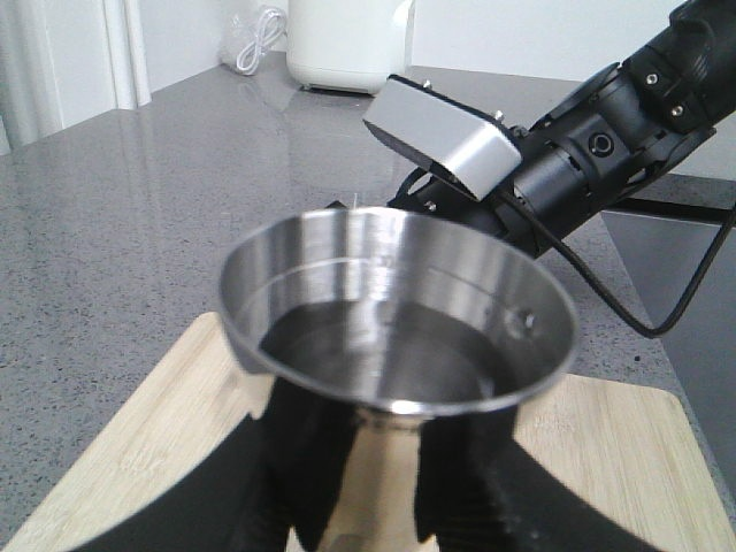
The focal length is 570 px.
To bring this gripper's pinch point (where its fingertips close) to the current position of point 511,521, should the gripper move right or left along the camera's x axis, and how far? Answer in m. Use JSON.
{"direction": "right", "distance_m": 0.017}

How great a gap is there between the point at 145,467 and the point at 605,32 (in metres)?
1.224

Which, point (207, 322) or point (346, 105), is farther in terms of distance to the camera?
point (346, 105)

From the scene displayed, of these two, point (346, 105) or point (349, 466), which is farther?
point (346, 105)

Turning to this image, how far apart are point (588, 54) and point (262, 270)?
1.278 m

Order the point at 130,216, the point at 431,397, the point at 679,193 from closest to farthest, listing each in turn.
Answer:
the point at 431,397, the point at 130,216, the point at 679,193

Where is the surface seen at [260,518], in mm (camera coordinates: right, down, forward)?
(-13, 32, 68)

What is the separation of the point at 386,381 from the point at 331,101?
87.1 cm

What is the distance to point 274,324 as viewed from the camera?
92 millimetres

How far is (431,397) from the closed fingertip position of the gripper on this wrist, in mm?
25

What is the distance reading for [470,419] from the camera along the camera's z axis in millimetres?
61

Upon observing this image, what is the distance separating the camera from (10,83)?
623mm

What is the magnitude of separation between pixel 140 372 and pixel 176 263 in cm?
12.6

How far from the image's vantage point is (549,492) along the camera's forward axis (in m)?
0.074

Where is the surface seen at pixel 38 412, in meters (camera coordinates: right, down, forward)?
(-0.169, 0.081, 0.293)

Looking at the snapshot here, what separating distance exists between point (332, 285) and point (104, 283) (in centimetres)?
35.4

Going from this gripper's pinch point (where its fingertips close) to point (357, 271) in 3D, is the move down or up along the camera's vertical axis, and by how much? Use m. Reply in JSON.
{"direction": "up", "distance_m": 0.030}

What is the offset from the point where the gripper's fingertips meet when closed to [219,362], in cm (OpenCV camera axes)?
(-8.0, 2.6, 19.1)

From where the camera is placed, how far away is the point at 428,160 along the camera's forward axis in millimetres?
236

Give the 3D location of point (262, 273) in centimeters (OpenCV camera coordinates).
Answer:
(-1.6, 0.3, 8.7)

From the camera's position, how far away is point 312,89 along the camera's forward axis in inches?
38.89

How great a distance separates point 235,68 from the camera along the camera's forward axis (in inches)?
41.61

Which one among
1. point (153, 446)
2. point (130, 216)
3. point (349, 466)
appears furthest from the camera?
point (130, 216)

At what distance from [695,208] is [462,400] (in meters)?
0.763

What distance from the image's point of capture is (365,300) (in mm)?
101

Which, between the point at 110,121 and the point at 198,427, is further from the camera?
the point at 110,121

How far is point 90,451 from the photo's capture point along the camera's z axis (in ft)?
0.818
